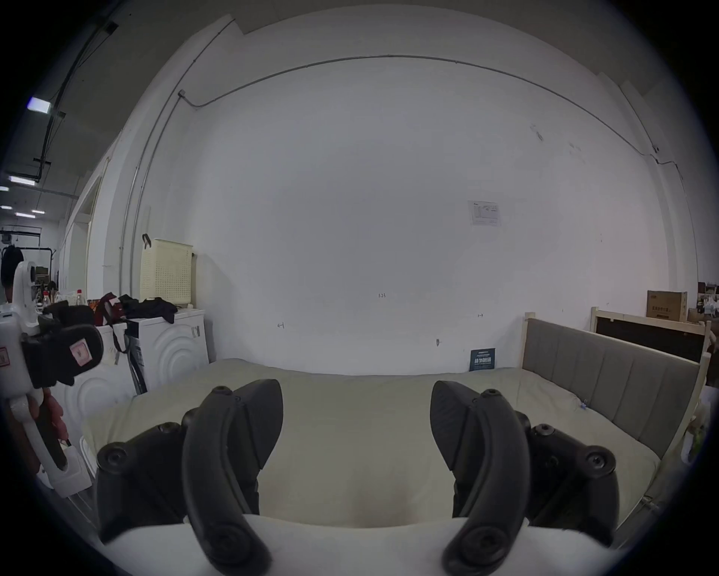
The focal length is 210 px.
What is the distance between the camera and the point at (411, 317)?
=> Estimated at 1.21 m.
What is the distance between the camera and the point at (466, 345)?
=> Estimated at 1.18 m.
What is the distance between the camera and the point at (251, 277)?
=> Estimated at 1.33 m.
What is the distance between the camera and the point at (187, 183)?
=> Estimated at 1.42 m.
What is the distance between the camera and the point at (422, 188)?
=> Estimated at 1.20 m.
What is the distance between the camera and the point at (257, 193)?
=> Estimated at 1.33 m.
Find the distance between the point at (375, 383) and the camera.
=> About 1.07 m from the camera.
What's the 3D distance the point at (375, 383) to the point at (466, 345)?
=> Just about 0.60 m.
